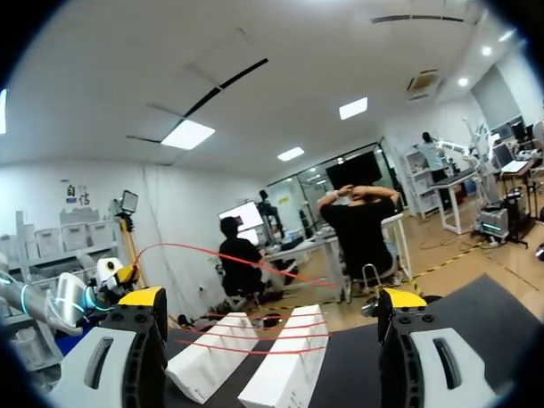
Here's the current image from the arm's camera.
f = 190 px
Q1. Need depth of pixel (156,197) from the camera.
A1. 8.5 ft.

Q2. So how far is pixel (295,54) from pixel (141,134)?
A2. 6.8 ft.

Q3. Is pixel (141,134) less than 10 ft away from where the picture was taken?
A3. Yes.

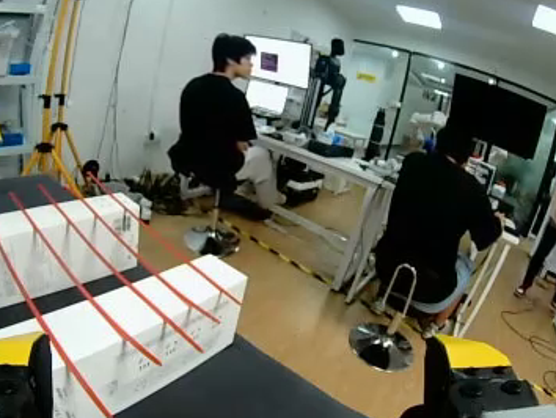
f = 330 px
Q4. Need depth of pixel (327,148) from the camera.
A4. 6.2 ft.

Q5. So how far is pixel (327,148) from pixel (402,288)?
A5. 3.1 ft.

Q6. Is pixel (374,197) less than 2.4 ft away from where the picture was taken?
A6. No.

